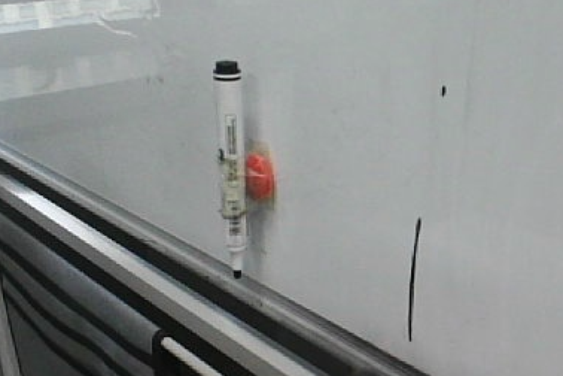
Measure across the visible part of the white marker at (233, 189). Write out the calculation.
Real size ≈ 13.4 cm
Edge pixels: (226, 61), (238, 277)
Size in pixels = √((238 - 226)² + (277 - 61)²) = 216 px
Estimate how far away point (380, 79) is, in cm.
34.8
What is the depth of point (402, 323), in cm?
38.5
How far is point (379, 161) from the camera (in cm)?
36.4
